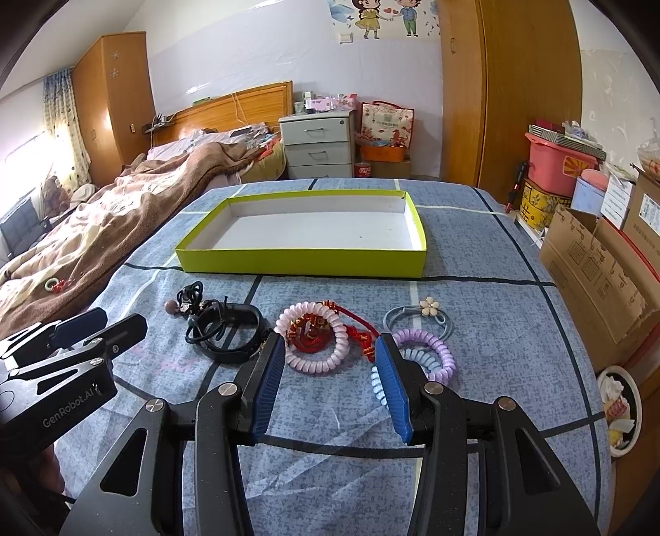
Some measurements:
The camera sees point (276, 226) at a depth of 13.3 inches.
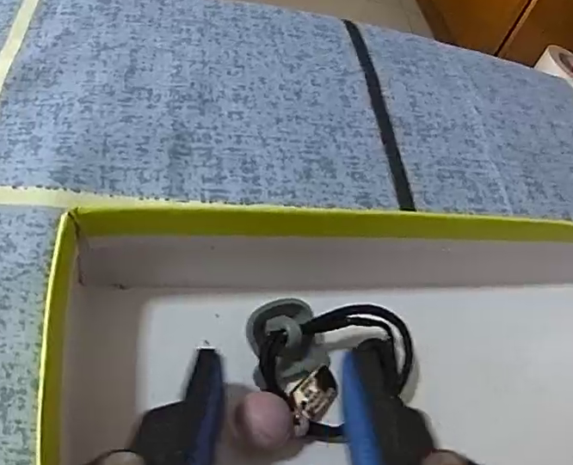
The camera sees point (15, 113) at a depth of 6.6 inches.
